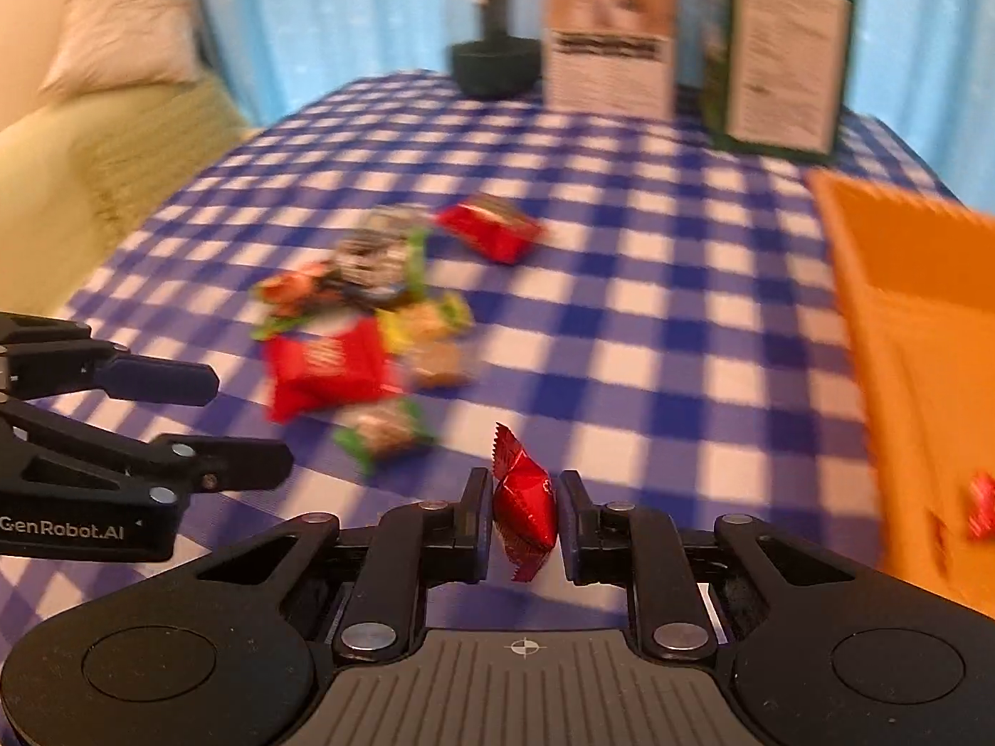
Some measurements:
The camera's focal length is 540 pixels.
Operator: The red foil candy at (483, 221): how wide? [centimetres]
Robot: 5.1
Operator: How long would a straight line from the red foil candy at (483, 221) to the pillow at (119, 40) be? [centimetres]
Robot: 131.7
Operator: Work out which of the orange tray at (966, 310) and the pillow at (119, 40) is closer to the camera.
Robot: orange tray
